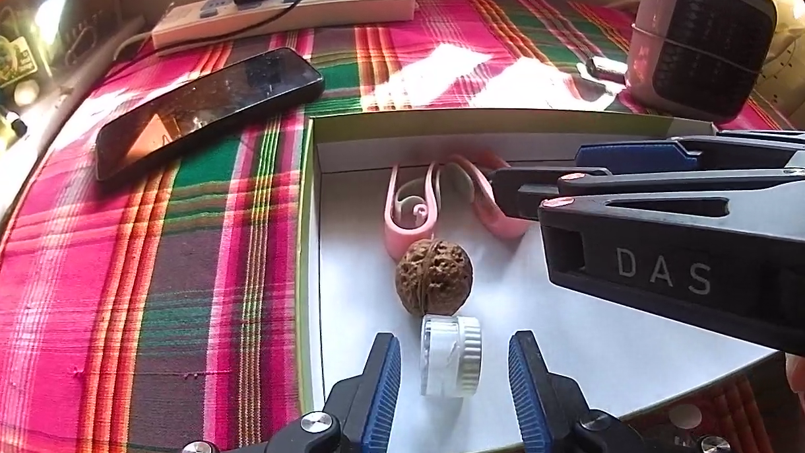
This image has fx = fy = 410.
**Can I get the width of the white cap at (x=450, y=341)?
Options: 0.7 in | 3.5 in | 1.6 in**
0.7 in

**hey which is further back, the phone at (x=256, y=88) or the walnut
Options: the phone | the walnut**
the phone

